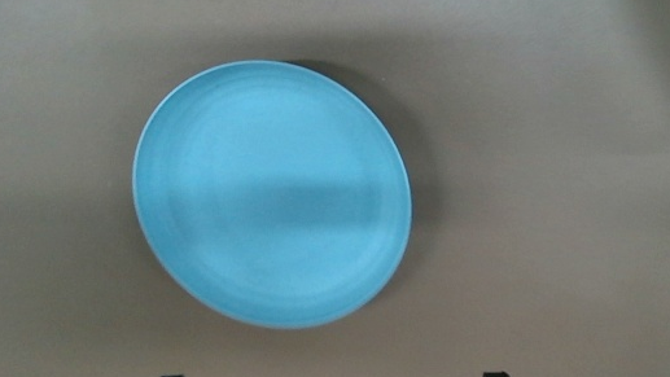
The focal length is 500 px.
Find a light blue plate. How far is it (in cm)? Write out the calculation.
Position in the image: (272, 188)
Opposite edges: (134, 194), (410, 194)
Span in the image = 410 − 134 = 276 px
Real span ≈ 20.0 cm
Depth = focal length × real span ÷ span in the image = 500 × 20.0 ÷ 276 = 36.2 cm
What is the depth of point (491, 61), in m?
0.325
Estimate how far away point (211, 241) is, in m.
0.386
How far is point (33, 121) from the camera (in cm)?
37.3
